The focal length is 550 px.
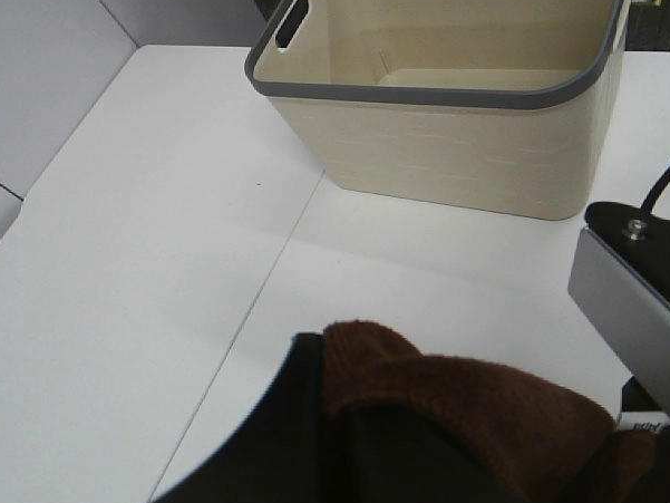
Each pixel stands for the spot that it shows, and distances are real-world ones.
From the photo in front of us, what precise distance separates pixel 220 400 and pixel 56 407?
251 mm

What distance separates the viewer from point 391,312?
615mm

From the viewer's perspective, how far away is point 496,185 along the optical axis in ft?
1.887

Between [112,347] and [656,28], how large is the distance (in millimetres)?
1859

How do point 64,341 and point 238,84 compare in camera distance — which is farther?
point 238,84

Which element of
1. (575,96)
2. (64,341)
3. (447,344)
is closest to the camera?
(575,96)

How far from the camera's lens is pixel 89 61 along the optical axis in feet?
3.449

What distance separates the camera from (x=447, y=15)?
68.6 cm

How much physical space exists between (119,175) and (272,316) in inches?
17.43

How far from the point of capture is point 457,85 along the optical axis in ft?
2.444

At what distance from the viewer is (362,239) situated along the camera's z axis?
0.681 m

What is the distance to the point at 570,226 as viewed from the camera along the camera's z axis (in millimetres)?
587

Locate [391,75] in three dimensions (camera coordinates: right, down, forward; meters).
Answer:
(0.084, -0.260, 0.803)

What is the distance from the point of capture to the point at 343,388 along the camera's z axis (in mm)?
93

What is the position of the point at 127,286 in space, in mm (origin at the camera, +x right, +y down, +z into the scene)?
(-298, 49, 792)

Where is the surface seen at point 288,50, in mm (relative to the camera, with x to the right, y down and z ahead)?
(-55, -235, 637)

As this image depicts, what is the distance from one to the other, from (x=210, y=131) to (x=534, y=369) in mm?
623

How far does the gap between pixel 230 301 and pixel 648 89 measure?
55.5 centimetres

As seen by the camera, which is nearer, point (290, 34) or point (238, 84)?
point (290, 34)

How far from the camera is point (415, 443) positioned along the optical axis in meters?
0.077

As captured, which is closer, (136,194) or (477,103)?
(477,103)

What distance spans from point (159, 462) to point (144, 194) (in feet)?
1.406

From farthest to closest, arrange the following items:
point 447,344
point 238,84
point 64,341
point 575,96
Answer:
1. point 238,84
2. point 64,341
3. point 447,344
4. point 575,96
